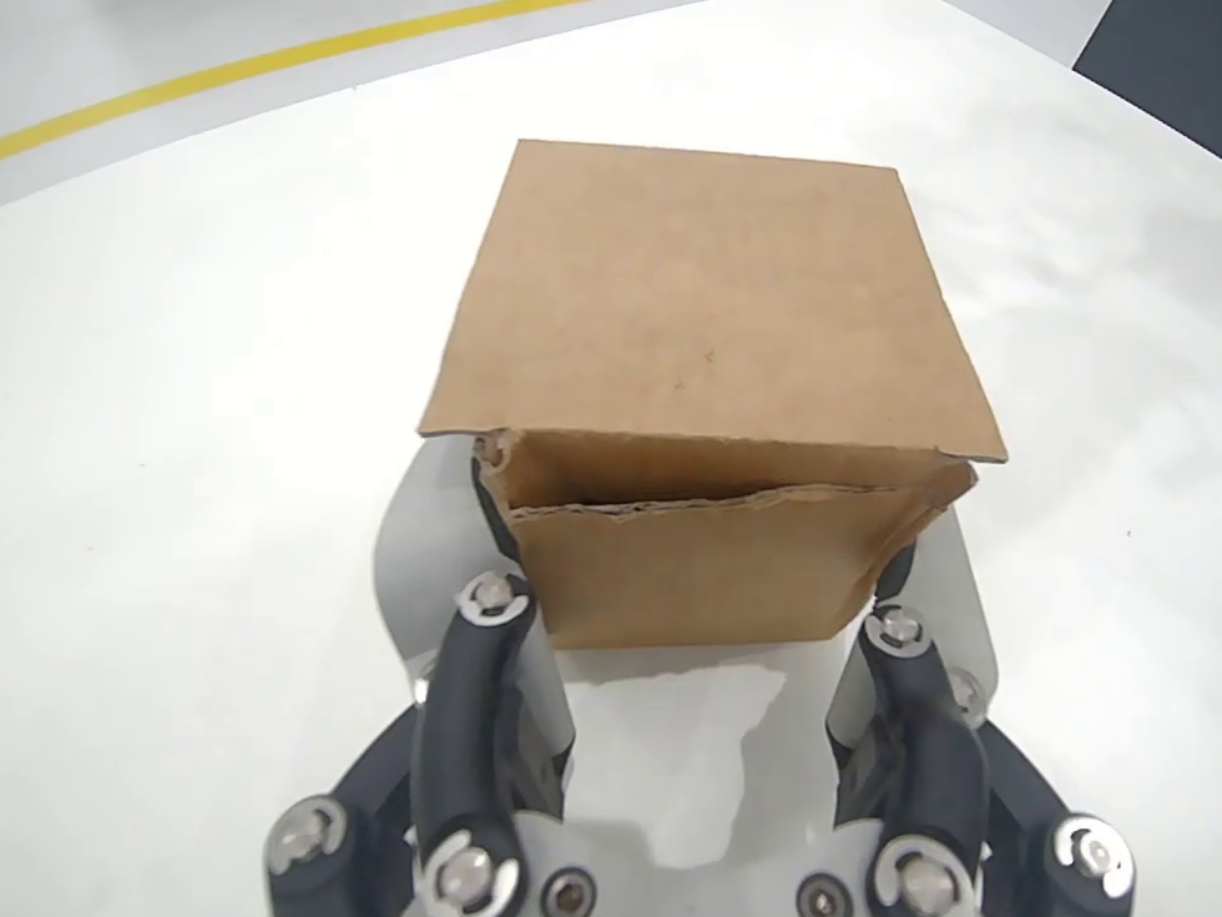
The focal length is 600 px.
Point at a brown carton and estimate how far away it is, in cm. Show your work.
Pixel: (708, 373)
Edges: (434, 387), (994, 421)
Size in pixels = sqrt((994 - 434)^2 + (421 - 387)^2) = 561 px
Real size ≈ 8.7 cm
Depth = focal length * real size / size in pixels = 600 * 8.7 / 561 = 9.3 cm
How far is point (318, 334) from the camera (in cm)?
19.2
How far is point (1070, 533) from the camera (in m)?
0.19
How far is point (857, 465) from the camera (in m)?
0.09
